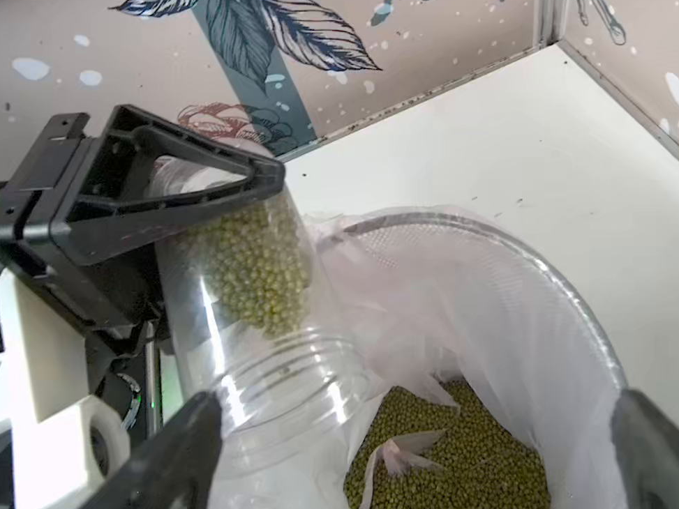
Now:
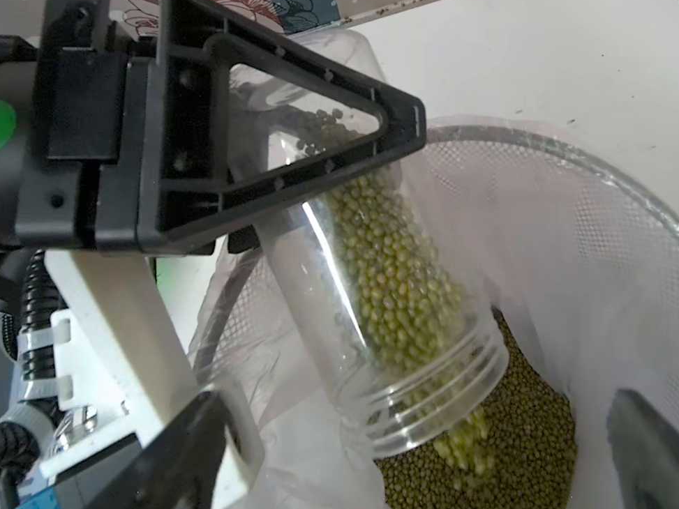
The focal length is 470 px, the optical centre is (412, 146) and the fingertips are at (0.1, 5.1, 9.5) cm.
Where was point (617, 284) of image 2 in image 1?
[526, 324]
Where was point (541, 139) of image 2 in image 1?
[446, 217]
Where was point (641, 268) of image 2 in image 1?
[532, 306]
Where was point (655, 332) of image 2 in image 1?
[558, 357]
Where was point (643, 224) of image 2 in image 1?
[525, 269]
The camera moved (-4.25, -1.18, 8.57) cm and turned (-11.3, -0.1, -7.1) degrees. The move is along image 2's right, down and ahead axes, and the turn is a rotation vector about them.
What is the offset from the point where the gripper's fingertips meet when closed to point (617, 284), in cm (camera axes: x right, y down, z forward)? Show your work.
Match in image 1: (526, 324)
Lens distortion: small
With the camera's turn undone = (526, 324) rotated by (11.3, 0.1, 7.1) degrees = (505, 236)
Disparity in x = 505 - 617 = -112 px
Pixels from centre = 505 - 412 = 93 px
Depth = (focal length * move right - pixels from centre * move ahead) / disparity = (470 * (-4.25) - 93 * 8.57) / (-112) = (-1997.5 - 797.01) / (-112) = -2794.51 / (-112) = 25.0 cm
Right of the camera: about 10.9 cm
Down from the camera: about 6.8 cm
Offset = (right, down, depth) - fingertips = (10.9, 6.8, 25.0) - (0.1, 5.1, 9.5) = (10.8, 1.7, 15.5) cm
Between the fingers? no
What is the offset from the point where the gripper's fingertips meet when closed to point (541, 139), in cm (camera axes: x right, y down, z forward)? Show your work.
Match in image 1: (446, 217)
Lens distortion: small
With the camera's turn undone = (446, 217) rotated by (11.3, 0.1, 7.1) degrees = (443, 128)
Disparity in x = 443 - 541 = -98 px
Pixels from centre = 443 - 412 = 31 px
Depth = (focal length * move right - pixels from centre * move ahead) / disparity = (470 * (-4.25) - 31 * 8.57) / (-98) = (-1997.5 - 265.67) / (-98) = -2263.17 / (-98) = 23.1 cm
Right of the camera = (x - centre x) * depth / focal length = (541 - 412) * 23.1 / 470 = 6.3 cm
Down from the camera = (y - centre y) * depth / focal length = (139 - 146) * 23.1 / 470 = -0.3 cm
Offset = (right, down, depth) - fingertips = (6.3, -0.3, 23.1) - (0.1, 5.1, 9.5) = (6.2, -5.4, 13.6) cm
Between the fingers? no
